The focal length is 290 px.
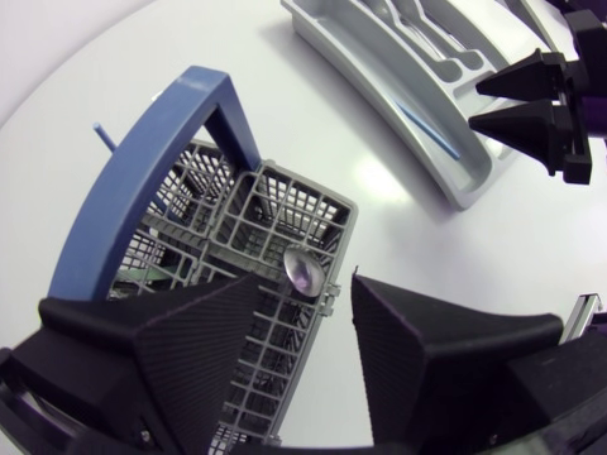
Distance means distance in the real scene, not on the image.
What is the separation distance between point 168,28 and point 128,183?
1.463ft

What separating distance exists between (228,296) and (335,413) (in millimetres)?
238

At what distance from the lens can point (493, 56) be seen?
32.6 centimetres

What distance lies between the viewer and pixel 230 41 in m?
0.336

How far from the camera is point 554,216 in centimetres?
30.8

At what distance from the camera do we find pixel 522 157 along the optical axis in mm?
325

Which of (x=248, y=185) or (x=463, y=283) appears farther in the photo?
(x=463, y=283)

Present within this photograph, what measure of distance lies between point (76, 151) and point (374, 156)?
1.281ft

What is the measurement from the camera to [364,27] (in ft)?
1.029

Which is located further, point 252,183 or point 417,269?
point 417,269

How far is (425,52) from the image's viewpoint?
0.326 m

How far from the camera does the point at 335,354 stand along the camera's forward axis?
0.259 m

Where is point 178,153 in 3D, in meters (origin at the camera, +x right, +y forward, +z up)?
(-0.036, 0.075, 0.021)

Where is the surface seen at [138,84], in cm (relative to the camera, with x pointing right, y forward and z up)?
(-23.3, 31.4, 19.3)

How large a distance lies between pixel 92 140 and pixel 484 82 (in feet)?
1.512

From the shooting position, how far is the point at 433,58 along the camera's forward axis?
0.323 m

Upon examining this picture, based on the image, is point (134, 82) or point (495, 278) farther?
point (134, 82)
